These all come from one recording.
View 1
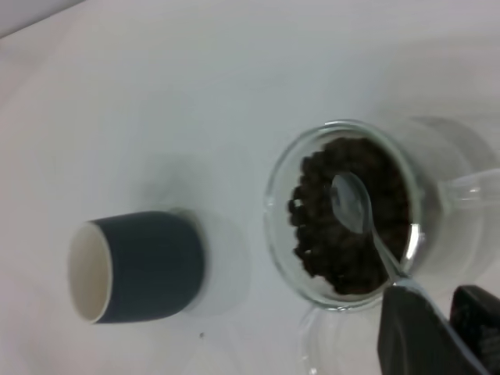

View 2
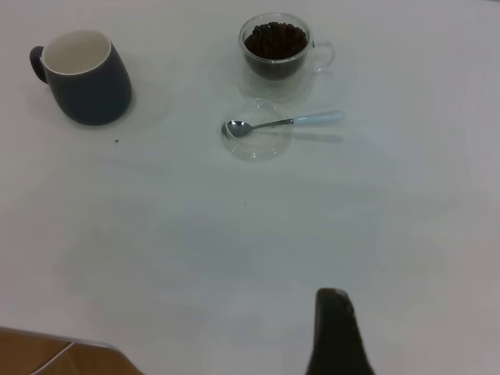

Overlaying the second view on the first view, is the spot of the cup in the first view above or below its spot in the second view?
below
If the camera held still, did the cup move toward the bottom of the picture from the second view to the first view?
yes
